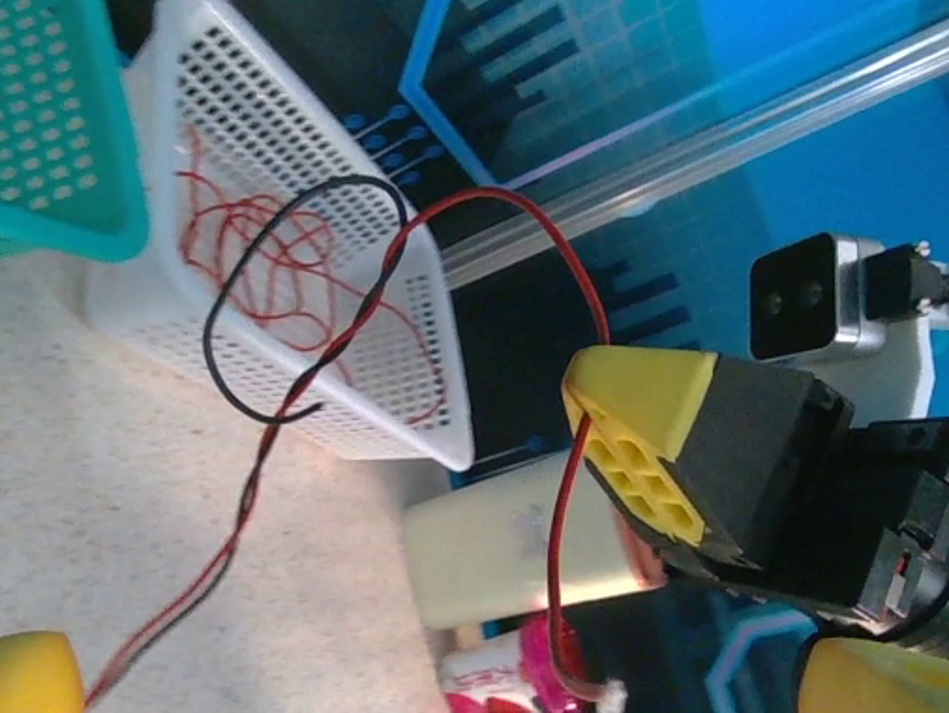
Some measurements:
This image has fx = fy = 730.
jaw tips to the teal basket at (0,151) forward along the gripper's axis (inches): 11.9
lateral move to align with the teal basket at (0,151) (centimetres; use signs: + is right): -21.6
